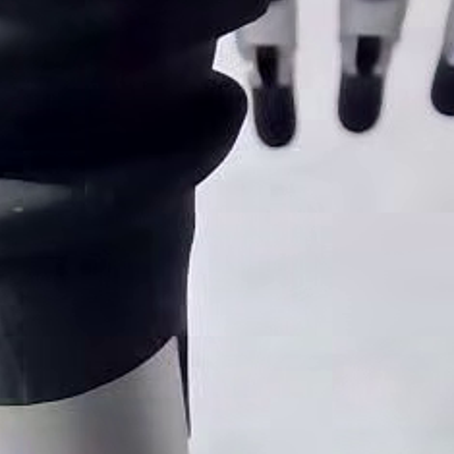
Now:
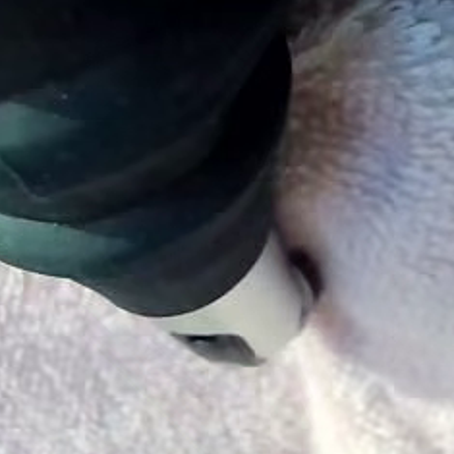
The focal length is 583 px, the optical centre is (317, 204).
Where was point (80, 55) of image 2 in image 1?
on the gripper
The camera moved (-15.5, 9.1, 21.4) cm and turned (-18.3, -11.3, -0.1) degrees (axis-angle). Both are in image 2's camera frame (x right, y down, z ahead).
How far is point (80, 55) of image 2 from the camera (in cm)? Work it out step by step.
Match in image 1: it moves with the camera, so can't triangulate
Estimated depth ~ 6.4 cm
